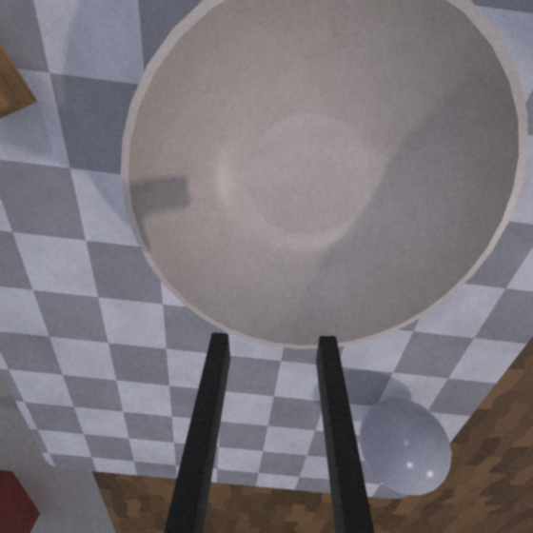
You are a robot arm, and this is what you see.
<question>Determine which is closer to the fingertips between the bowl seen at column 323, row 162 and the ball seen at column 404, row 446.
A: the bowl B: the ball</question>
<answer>A</answer>
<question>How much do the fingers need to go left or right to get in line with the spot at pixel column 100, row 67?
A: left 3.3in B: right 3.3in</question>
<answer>A</answer>
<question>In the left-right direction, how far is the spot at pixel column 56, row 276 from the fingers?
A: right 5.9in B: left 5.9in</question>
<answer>B</answer>
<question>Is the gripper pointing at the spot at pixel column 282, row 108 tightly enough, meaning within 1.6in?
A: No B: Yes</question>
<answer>A</answer>
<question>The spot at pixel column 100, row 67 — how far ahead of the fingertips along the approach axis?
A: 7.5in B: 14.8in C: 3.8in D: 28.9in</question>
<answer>C</answer>
